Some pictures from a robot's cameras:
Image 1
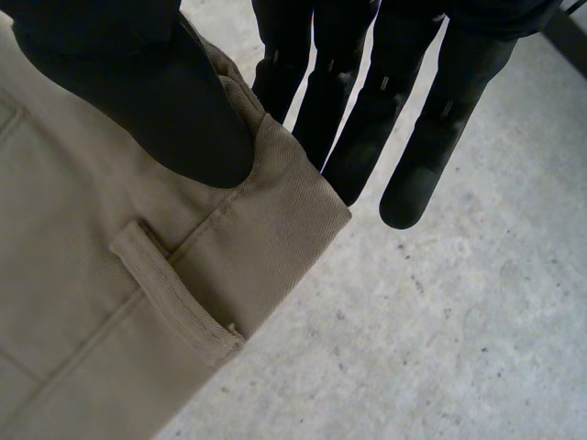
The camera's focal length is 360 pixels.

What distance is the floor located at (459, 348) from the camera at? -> 659 mm
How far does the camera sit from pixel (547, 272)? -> 788 mm
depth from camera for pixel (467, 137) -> 849 mm
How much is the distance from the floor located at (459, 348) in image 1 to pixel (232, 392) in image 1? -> 418 mm
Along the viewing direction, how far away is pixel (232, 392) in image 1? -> 520 mm
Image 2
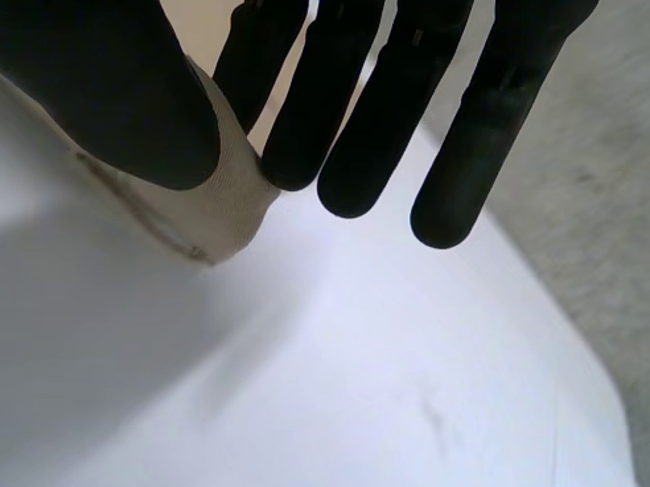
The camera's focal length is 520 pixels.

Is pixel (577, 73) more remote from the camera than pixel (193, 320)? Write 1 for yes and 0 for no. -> 1
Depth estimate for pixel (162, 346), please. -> 195 mm
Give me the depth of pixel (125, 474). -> 160 mm
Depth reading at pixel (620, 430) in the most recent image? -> 567 mm
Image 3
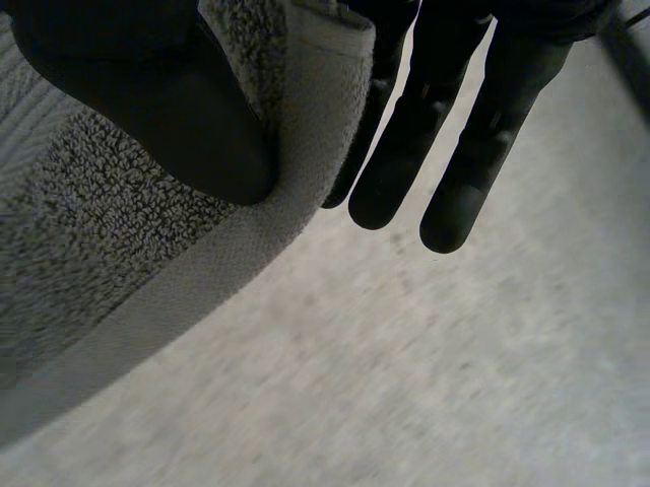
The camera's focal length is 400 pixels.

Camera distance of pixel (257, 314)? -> 552 mm
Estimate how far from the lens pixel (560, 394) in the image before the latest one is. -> 485 mm
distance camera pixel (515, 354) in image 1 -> 696 mm
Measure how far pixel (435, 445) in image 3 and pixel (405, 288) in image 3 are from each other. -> 250 mm
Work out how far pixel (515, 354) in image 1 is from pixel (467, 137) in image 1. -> 480 mm
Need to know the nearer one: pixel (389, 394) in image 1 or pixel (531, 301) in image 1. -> pixel (389, 394) in image 1
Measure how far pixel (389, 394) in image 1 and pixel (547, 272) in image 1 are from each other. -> 479 mm
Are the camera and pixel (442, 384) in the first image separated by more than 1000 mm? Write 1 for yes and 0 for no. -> 0
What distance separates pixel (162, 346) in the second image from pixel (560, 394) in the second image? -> 409 mm
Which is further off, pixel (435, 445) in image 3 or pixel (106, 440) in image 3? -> pixel (435, 445) in image 3
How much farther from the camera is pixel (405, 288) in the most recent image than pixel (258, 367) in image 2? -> 435 mm
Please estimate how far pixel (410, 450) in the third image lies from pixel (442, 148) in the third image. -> 528 mm
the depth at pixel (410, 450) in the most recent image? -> 605 mm
